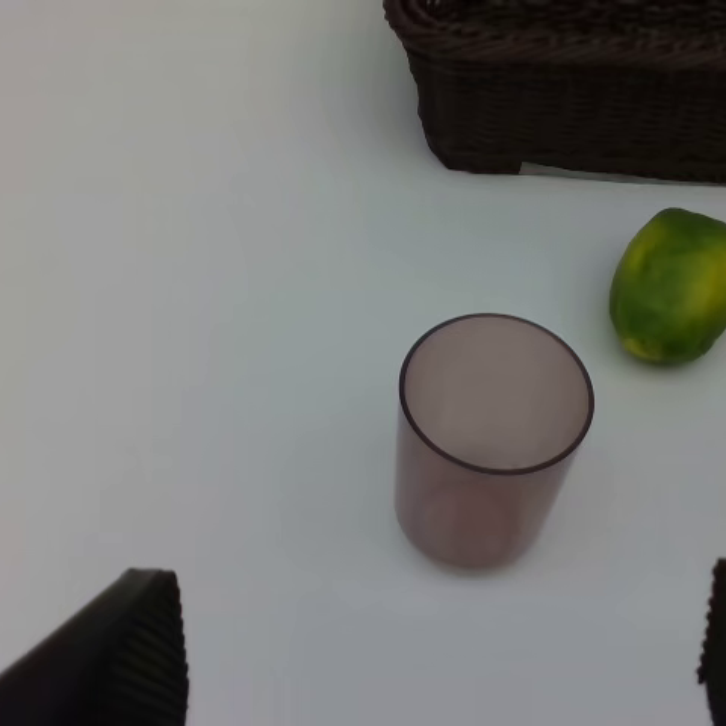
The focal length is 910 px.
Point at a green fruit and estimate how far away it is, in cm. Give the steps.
Location: (681, 286)
Endpoints: (642, 360), (713, 219)
Apparent size = sqrt((713 - 642)^2 + (360 - 219)^2) = 158 px
Actual size ≈ 7.6 cm
Depth = focal length * actual size / apparent size = 910 * 7.6 / 158 = 43.8 cm
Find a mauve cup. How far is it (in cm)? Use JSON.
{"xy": [492, 439], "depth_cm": 38.6}
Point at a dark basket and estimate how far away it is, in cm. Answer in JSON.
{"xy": [640, 106], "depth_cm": 48.8}
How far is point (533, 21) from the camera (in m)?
0.57
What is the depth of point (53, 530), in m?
0.39
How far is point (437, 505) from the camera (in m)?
0.34
